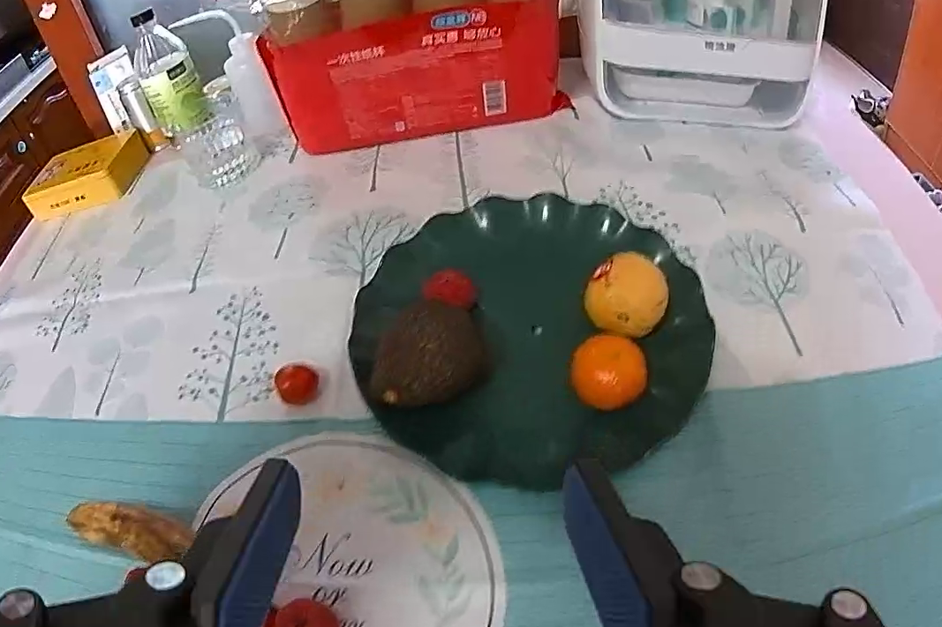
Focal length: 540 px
Pushing the avocado at (431, 355) over toward the orange at (607, 363): right or left, camera view?
right

A person facing the same way as the camera: which side of the orange at (607, 363) is the avocado at (431, 355) on for them, right or left?
left

Compared with the left side of the image, does the right side show more or less of the tomato at (298, 380)?
less

Would lifting the yellow fruit at (628, 292) straight up in the picture leave it on the right side of the image?
yes

